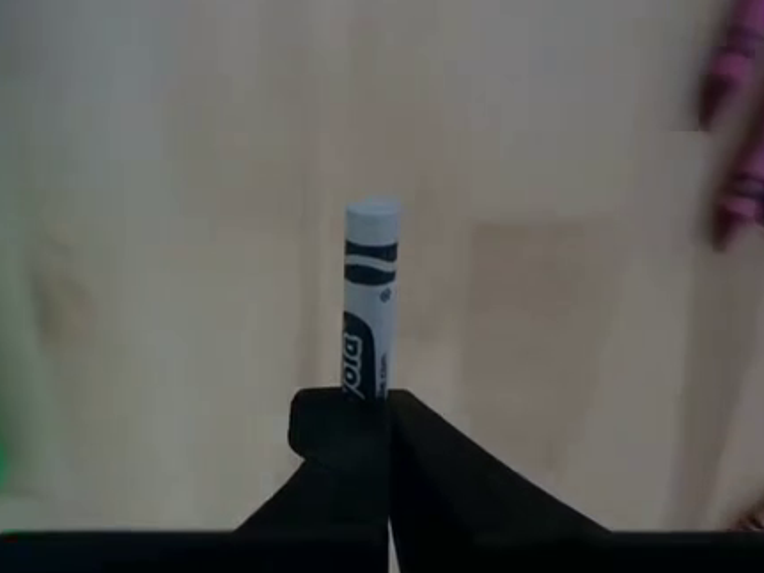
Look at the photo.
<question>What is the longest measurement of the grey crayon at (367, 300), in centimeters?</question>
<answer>~3.2 centimeters.</answer>
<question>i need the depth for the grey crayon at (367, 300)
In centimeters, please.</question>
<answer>~9.1 centimeters.</answer>
